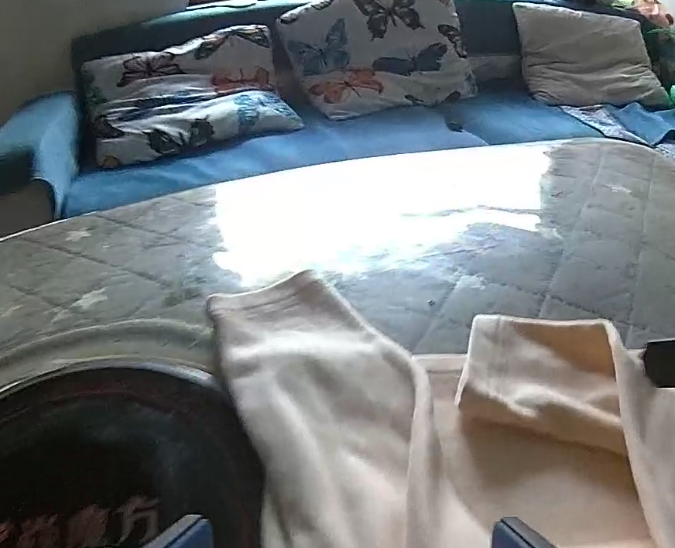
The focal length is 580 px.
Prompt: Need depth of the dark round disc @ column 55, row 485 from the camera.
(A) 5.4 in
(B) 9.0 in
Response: (B) 9.0 in

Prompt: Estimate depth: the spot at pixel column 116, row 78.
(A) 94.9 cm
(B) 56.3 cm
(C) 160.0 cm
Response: (C) 160.0 cm

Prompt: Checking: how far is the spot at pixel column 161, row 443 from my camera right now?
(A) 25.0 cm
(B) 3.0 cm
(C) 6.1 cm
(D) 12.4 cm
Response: (A) 25.0 cm

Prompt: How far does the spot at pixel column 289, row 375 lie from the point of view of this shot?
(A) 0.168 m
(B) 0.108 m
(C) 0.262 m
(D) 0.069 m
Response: (C) 0.262 m

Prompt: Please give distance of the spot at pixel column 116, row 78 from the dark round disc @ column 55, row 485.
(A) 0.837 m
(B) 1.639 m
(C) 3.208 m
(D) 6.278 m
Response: (B) 1.639 m

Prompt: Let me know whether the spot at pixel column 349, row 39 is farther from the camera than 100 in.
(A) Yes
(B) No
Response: (B) No

